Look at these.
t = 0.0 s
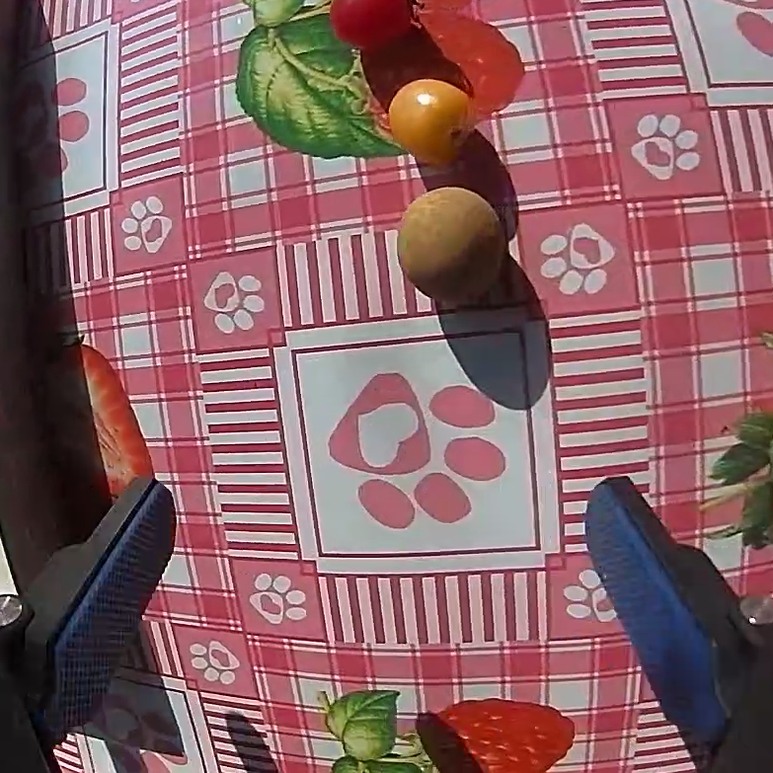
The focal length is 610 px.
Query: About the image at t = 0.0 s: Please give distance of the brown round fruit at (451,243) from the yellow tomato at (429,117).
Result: 33 millimetres.
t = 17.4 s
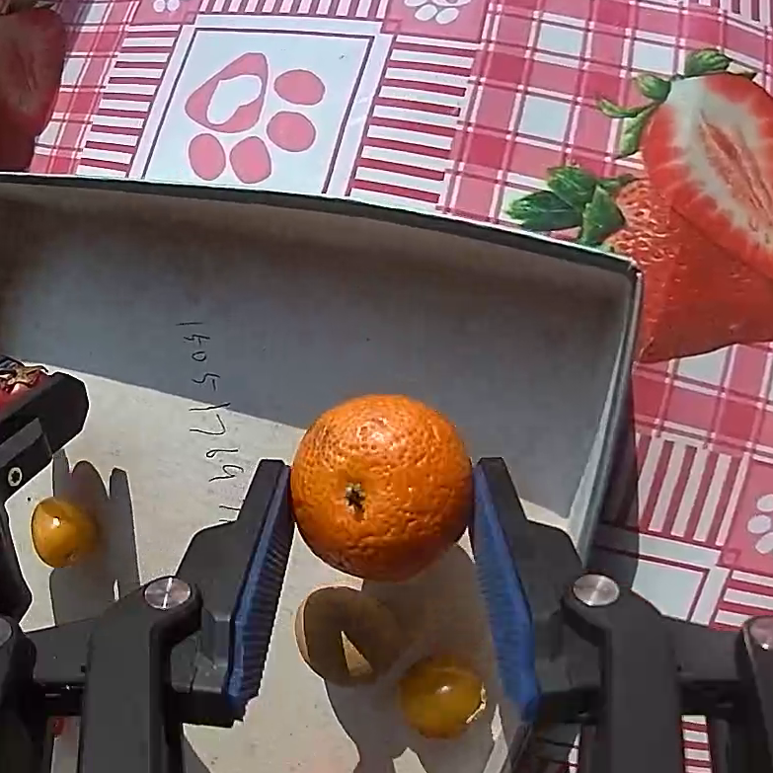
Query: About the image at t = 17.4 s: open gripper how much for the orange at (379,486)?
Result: 34 millimetres.
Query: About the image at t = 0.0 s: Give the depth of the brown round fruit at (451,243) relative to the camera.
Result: 138 millimetres.
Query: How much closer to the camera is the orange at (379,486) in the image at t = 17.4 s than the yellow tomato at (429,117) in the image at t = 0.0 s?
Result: 38 millimetres.
